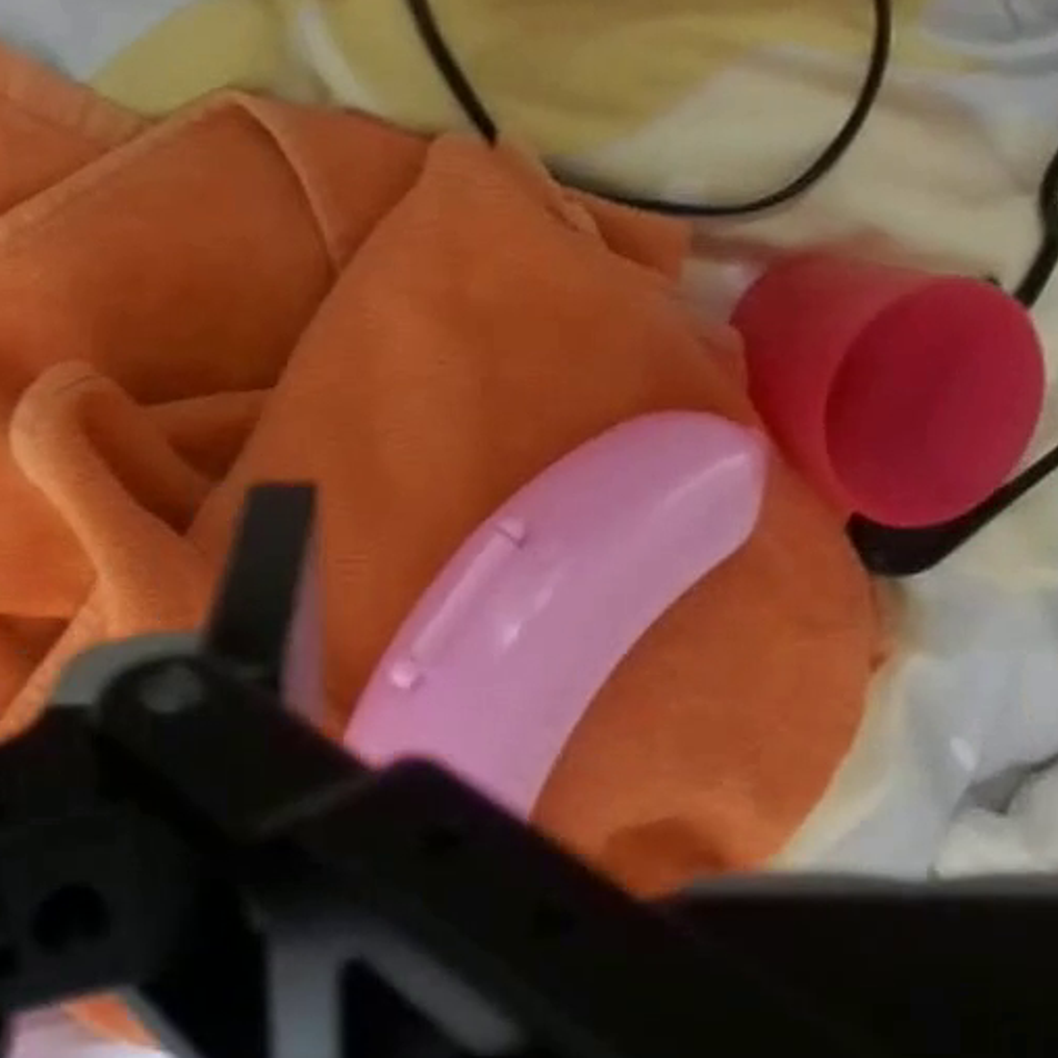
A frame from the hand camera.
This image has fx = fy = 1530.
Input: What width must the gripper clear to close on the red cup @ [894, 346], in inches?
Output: Around 3.4 inches.
